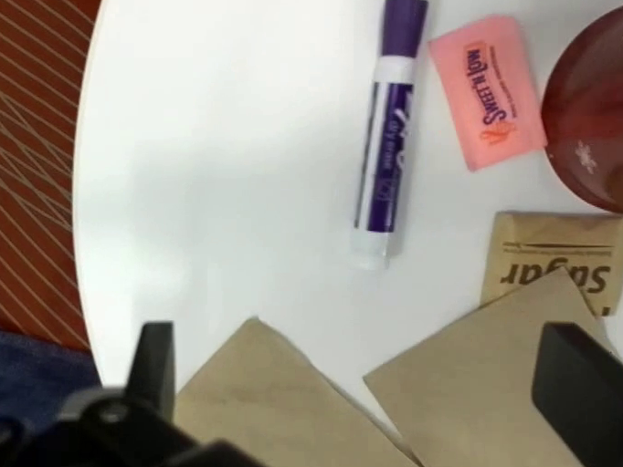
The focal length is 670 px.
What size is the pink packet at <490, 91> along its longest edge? Approximately 2.4 inches
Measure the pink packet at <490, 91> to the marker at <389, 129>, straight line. Approximately 1.8 inches
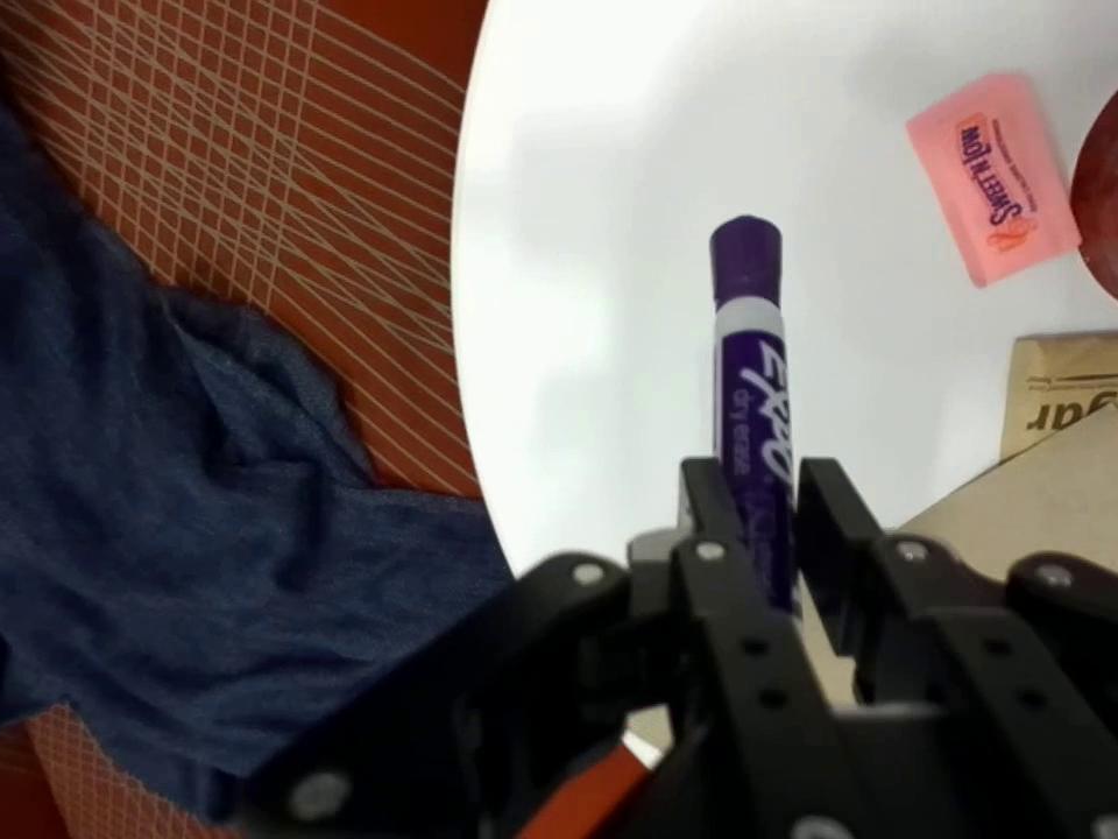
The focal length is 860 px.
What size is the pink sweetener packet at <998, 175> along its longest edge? Approximately 2.5 inches
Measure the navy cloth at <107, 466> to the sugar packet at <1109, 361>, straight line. Approximately 23.6 inches
